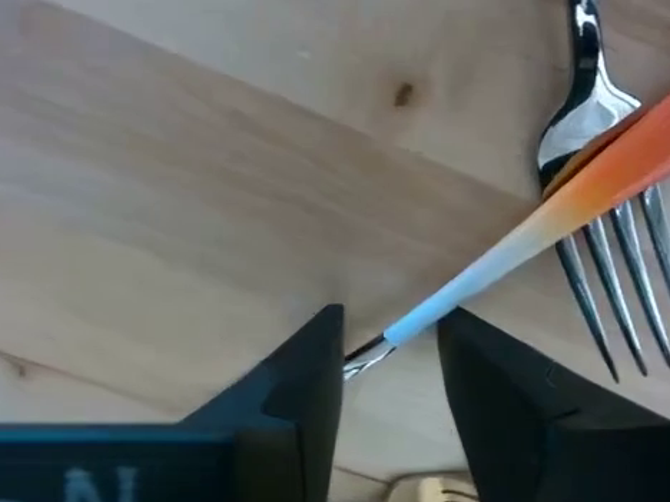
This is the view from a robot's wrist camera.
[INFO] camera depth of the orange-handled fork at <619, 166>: 7.9 centimetres
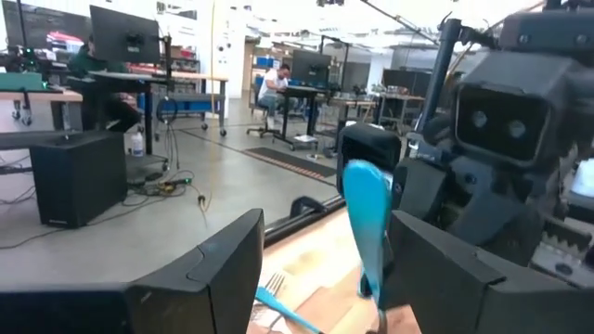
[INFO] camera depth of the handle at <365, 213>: 10.4 centimetres
